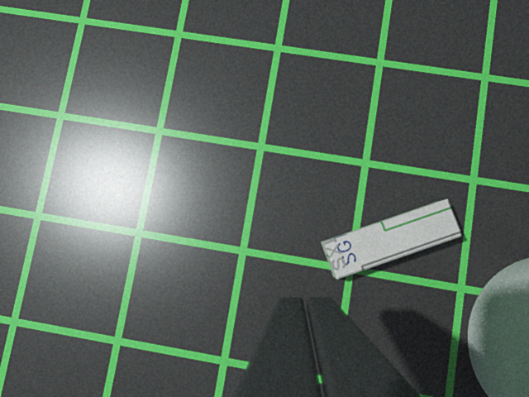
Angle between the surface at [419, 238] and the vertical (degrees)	90
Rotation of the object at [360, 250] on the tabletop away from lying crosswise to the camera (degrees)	19
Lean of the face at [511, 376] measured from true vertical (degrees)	5
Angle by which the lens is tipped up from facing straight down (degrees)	7
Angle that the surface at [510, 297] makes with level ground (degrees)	84
